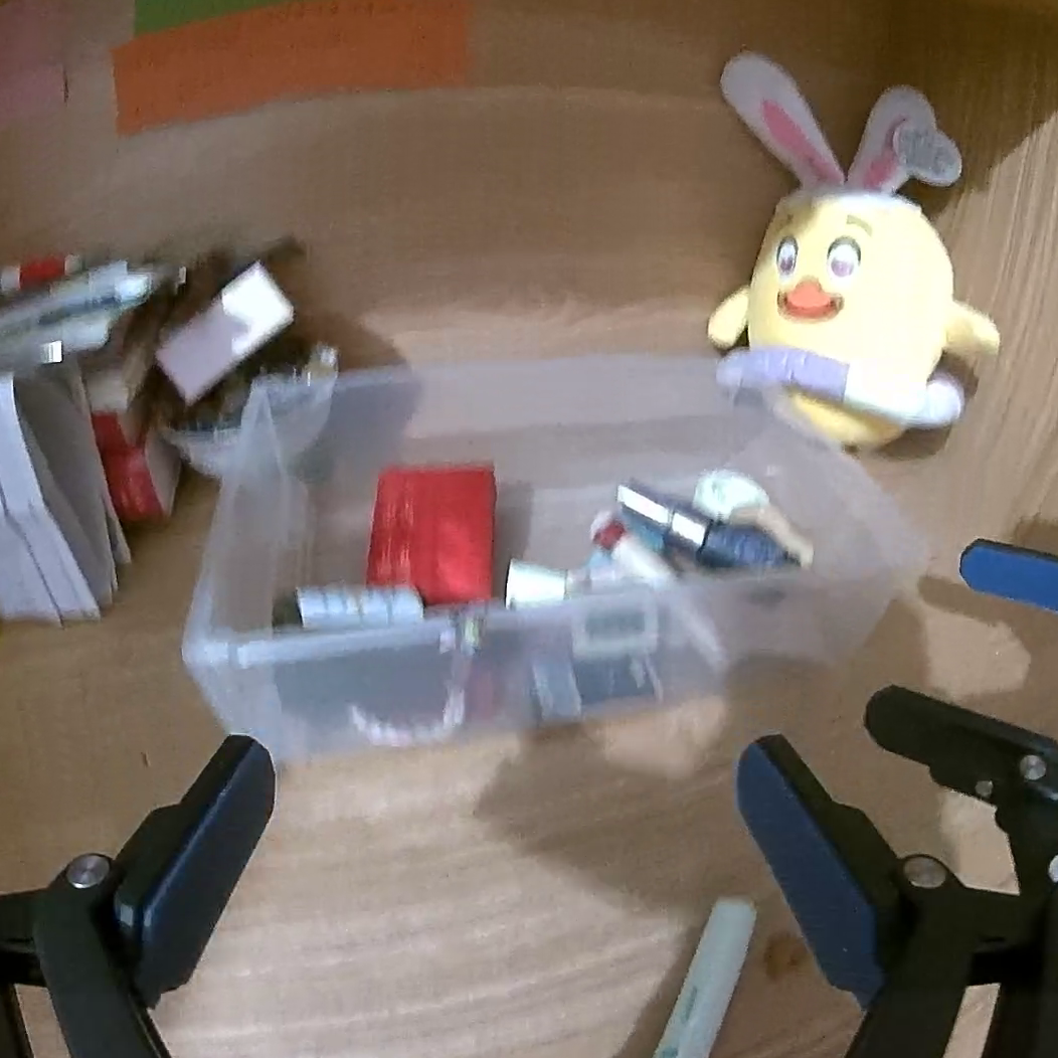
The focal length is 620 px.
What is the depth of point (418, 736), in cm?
21.2
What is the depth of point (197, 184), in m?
0.27
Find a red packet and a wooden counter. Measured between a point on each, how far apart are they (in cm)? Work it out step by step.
Red packet: pixel (430, 532), depth ≈ 27.1 cm
Wooden counter: pixel (405, 979), depth ≈ 16.1 cm
Difference across the image ≈ 14.5 cm
Depth difference = 27.1 − 16.1 = 11.0 cm
Straight-line distance = √(difference across the image² + depth difference²) = √(14.5² + 11.0²) = 18.2 cm
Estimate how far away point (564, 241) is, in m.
0.36
